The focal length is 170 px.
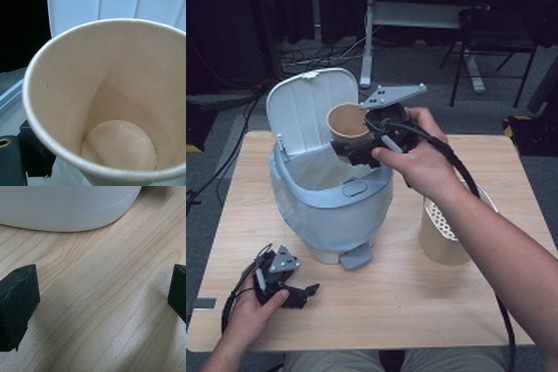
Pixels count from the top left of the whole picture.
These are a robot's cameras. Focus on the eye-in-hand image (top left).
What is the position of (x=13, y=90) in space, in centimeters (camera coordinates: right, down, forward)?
(-7.8, -0.3, 17.0)

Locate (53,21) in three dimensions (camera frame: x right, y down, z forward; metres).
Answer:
(-0.040, -0.073, 0.174)

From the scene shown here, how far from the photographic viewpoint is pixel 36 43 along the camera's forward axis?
1.372 metres

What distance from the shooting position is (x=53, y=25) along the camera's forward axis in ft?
0.579

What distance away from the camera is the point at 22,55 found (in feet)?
4.525

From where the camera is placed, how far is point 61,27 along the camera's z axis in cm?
17.4

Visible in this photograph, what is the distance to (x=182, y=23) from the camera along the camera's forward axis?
0.123 m

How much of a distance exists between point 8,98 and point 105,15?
0.120 metres

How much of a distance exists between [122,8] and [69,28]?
57mm

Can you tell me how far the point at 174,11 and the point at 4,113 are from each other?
173 millimetres

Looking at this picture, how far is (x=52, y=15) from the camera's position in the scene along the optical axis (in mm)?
171

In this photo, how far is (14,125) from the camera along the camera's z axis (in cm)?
18.7

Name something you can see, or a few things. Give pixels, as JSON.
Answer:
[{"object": "cup", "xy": [129, 108]}]

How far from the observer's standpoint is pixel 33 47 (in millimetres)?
1386
